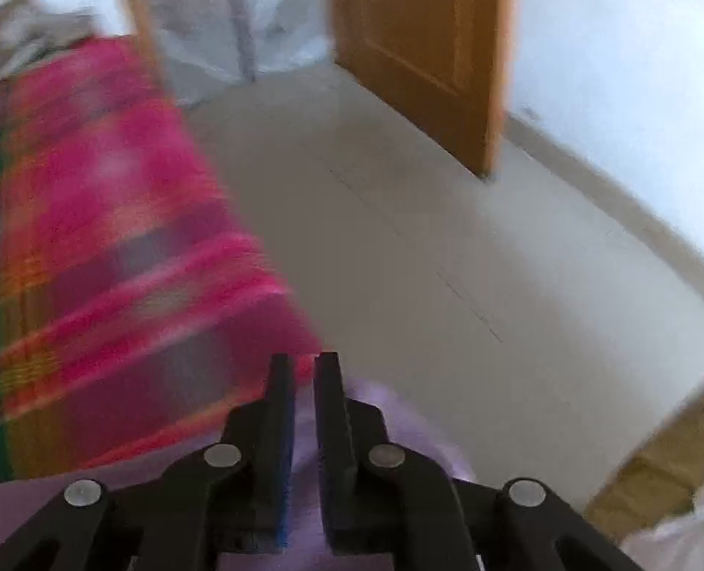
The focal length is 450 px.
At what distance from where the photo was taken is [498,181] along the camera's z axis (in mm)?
1301

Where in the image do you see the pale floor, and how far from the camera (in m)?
[459,261], 1.121 m

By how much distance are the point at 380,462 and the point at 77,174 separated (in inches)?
11.28

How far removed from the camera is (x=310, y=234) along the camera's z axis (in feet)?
3.98

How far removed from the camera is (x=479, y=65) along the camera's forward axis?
1080 millimetres

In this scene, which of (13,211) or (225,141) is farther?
(225,141)

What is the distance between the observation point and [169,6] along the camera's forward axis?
4.511 ft

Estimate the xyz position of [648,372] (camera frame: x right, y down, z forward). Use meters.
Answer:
(0.694, 0.214, 0.877)

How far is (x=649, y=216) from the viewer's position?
1.07 metres

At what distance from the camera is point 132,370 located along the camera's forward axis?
0.551 feet

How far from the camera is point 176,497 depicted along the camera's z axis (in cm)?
6.3

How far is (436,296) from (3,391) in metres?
0.97

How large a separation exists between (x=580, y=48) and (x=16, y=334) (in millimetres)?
1342

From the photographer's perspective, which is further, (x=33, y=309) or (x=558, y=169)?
(x=558, y=169)

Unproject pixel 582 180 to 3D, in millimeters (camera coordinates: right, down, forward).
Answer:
(716, -306, 1238)

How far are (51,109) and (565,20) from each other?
1243 mm

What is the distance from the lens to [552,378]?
2.969 feet
